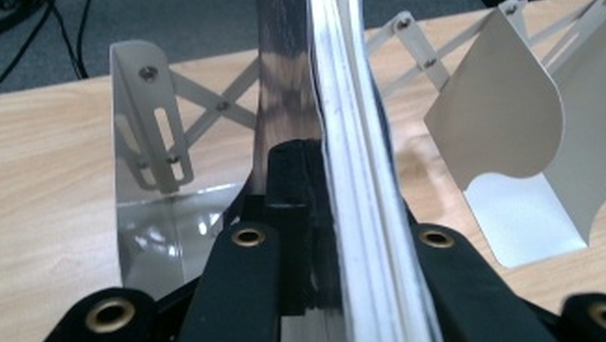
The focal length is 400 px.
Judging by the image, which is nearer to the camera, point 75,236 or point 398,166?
point 75,236

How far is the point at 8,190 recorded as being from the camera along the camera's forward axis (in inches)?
12.45

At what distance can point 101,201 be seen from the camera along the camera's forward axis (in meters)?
0.323

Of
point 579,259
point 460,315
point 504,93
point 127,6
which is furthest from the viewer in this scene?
point 127,6

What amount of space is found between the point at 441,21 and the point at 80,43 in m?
1.099

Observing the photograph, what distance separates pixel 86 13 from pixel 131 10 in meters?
0.137

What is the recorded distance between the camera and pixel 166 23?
1.237 m

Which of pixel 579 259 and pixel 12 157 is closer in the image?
pixel 12 157

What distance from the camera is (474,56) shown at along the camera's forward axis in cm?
28.9

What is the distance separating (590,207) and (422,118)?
0.156 m

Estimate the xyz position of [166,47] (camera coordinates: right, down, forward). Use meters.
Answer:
(-0.418, -0.378, 1.191)

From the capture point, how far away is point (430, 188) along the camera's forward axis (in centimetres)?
36.7

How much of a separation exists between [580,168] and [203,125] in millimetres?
312

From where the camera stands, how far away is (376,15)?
55.29 inches

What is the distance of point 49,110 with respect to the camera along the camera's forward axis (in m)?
0.355

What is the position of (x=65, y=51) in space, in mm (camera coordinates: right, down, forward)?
(-705, -356, 1138)

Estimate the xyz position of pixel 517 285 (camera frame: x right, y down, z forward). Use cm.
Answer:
(17.1, 9.1, 33.7)

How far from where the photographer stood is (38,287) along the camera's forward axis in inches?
11.31

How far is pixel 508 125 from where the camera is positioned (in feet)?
0.906

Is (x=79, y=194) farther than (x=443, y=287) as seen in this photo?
Yes

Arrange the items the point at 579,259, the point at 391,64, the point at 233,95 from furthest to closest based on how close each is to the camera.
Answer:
the point at 391,64
the point at 579,259
the point at 233,95

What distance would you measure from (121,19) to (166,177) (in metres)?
1.142

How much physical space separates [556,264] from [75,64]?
1.231 meters
